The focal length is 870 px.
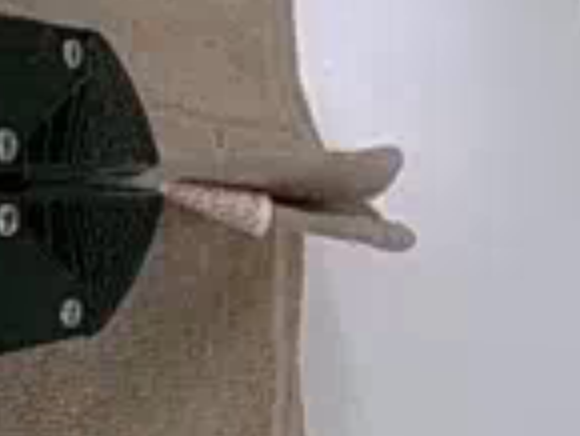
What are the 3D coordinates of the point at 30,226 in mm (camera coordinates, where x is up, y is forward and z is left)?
(-1, 173, 47)

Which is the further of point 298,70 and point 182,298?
point 298,70

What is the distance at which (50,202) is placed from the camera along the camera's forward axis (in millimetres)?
177

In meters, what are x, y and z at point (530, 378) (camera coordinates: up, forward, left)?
(-0.066, 0.350, -0.099)

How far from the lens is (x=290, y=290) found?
10.60 inches

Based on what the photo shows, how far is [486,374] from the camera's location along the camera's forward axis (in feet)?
1.104

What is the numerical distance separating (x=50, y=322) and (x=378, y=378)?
0.155 meters

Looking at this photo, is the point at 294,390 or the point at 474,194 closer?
the point at 294,390

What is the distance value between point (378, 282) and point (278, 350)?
2.88 inches

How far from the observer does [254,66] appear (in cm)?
30.0

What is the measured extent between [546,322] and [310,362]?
0.415 feet

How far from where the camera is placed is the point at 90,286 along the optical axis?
188 millimetres

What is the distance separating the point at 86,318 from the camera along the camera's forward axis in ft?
0.613

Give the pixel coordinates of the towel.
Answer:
(230,202)

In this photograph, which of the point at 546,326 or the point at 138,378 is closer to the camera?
the point at 138,378

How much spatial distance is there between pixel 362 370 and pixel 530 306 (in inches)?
3.91

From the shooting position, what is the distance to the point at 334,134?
335 millimetres

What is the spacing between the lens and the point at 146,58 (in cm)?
27.9
